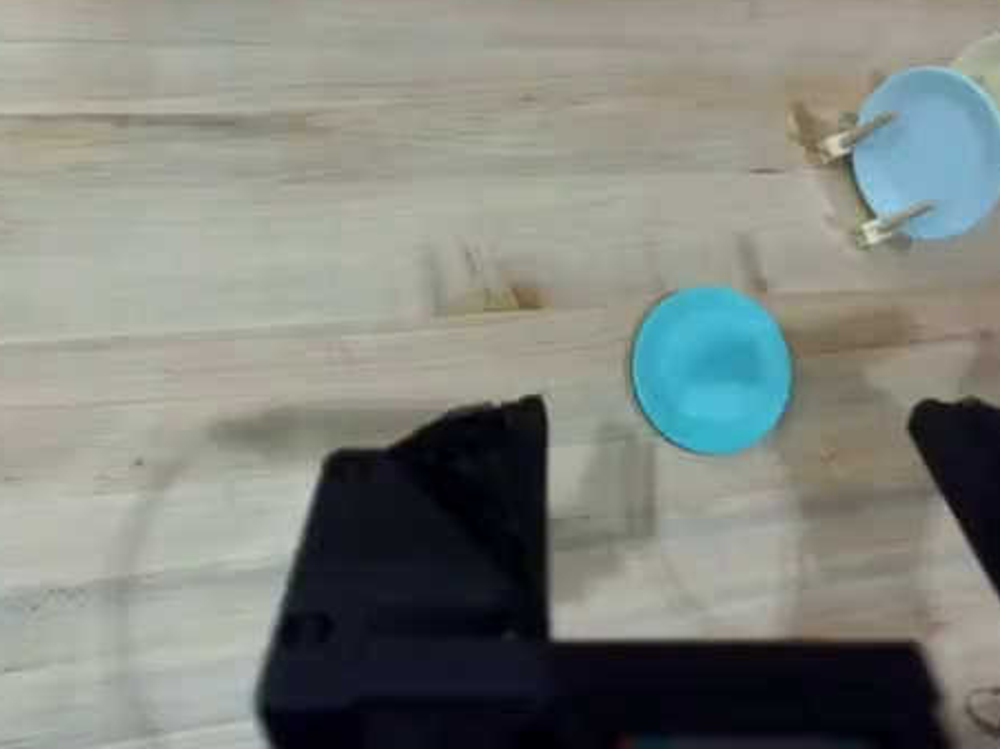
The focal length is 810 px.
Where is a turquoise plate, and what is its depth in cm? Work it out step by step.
Pixel: (708, 368)
Edge pixels: (709, 286), (709, 453)
Apparent span = 453 - 286 = 167 px
Real span ≈ 6.7 cm
Depth = focal length * real span / apparent span = 810 * 6.7 / 167 = 32.5 cm
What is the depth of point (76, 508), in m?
0.28
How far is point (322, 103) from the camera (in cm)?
31.4
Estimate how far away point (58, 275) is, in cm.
28.6
